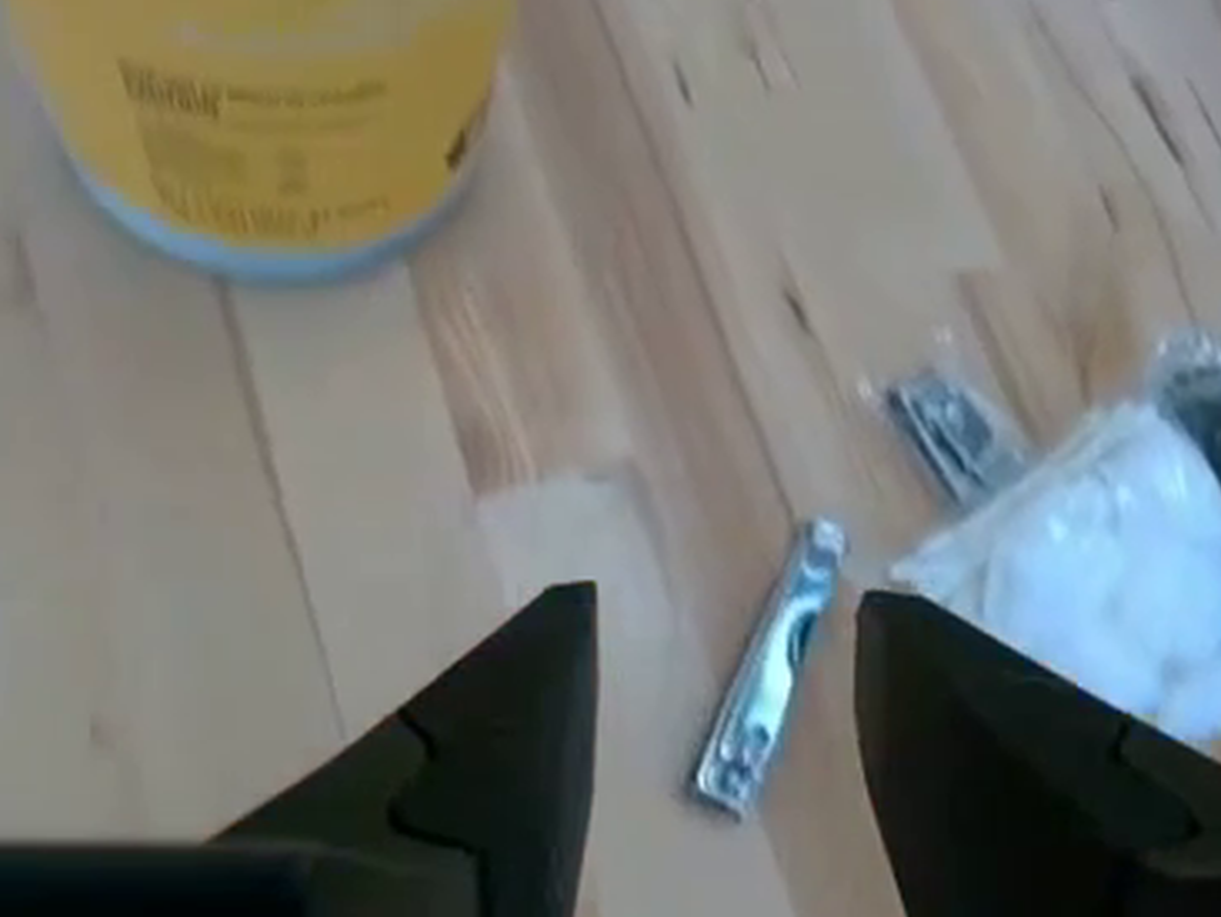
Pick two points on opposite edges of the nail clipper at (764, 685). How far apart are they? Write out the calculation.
True size ≈ 7.7 cm
Edge pixels: (716, 807), (830, 522)
Size in the image = √((830 - 716)² + (807 - 522)²) = 307 px
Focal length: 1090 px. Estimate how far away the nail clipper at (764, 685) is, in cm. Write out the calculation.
Depth = focal length × true size / size in the image = 1090 × 7.7 / 307 = 27.3 cm
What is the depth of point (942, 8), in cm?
35.4
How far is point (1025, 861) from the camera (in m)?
0.07
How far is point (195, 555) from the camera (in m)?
0.25
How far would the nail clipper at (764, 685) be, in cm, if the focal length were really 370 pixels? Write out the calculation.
Depth = focal length × true size / size in the image = 370 × 7.7 / 307 = 9.3 cm
